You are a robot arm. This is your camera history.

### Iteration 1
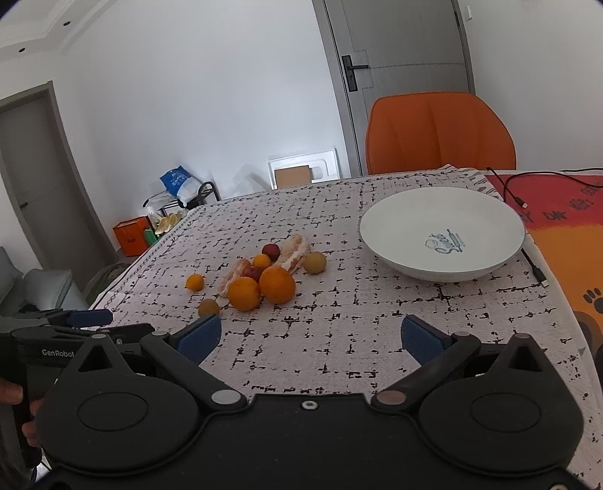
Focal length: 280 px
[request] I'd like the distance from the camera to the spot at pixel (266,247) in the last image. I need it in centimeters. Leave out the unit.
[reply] 38.5
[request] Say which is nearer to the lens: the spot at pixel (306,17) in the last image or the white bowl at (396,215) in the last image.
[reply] white bowl at (396,215) in the last image

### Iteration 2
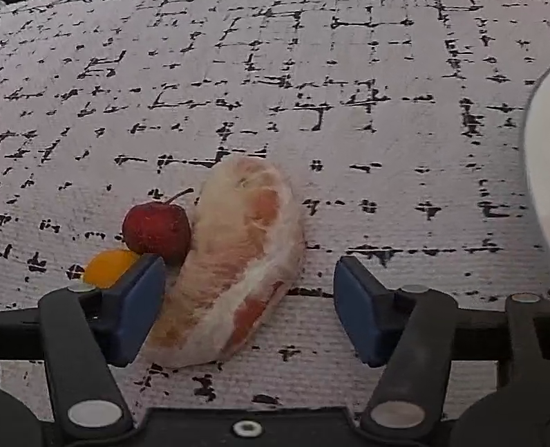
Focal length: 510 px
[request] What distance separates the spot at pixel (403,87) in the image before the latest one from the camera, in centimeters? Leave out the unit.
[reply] 144.8
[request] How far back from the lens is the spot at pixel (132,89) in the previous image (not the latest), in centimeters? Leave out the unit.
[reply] 165.8

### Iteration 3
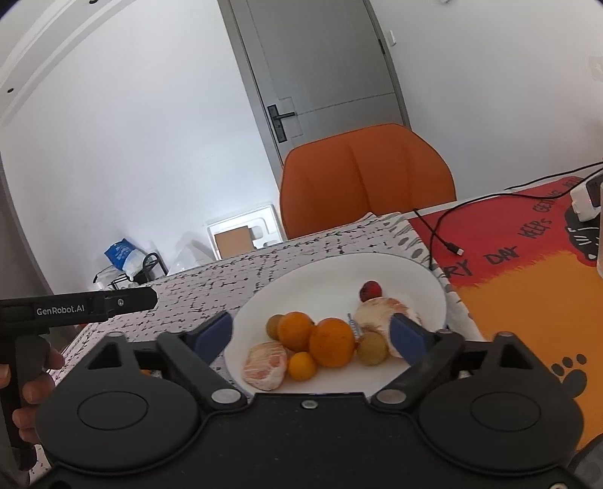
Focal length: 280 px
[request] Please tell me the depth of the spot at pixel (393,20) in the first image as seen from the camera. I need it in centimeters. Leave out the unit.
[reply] 121.3
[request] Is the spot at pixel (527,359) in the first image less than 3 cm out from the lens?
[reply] No
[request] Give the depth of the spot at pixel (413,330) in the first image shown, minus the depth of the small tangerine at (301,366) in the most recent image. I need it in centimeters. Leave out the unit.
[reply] -10.5
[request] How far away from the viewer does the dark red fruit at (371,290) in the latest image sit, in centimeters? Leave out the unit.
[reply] 28.2
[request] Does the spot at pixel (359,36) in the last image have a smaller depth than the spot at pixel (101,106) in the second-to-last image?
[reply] No
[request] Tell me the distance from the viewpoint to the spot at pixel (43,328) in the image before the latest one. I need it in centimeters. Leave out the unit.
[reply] 8.0
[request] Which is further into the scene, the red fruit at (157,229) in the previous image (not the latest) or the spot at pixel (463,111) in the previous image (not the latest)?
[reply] spot at pixel (463,111) in the previous image (not the latest)
